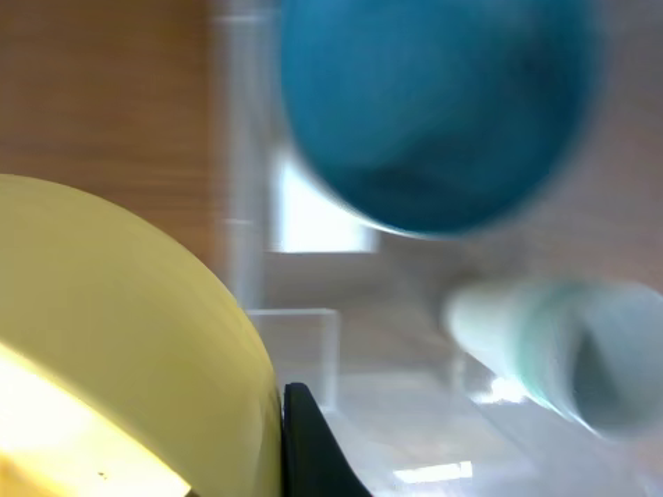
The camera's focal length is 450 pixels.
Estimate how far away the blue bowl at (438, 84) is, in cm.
28.6
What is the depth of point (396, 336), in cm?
34.1
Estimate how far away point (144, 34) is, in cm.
29.8
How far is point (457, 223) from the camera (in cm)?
28.1
